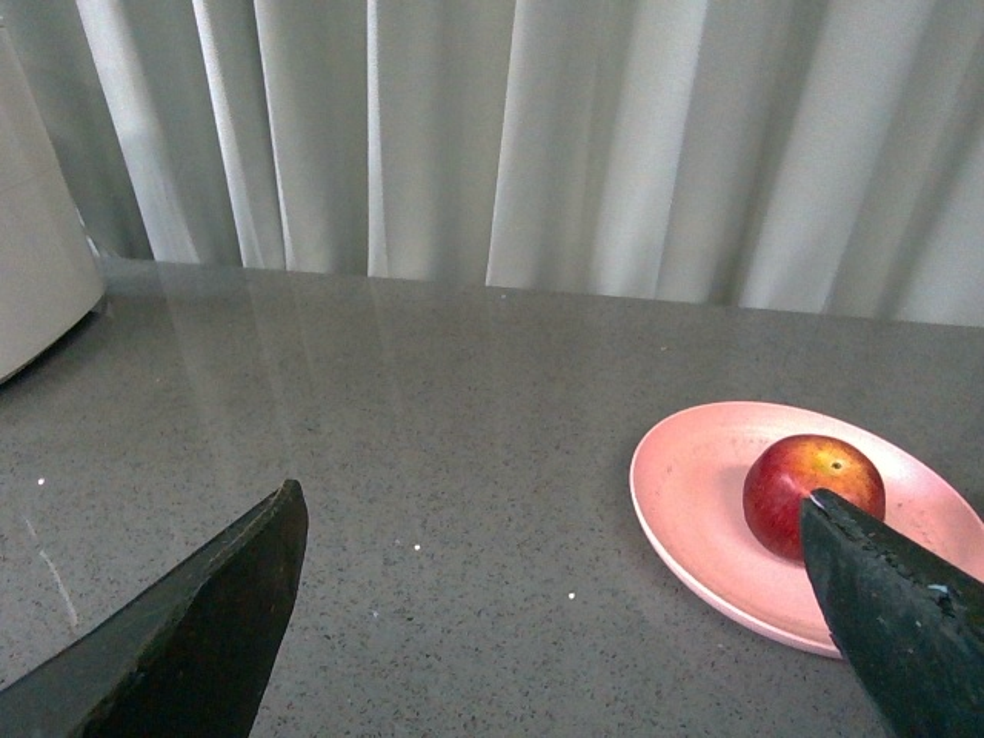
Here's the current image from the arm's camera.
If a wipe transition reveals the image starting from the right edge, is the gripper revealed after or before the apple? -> after
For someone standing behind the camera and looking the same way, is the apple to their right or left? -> right
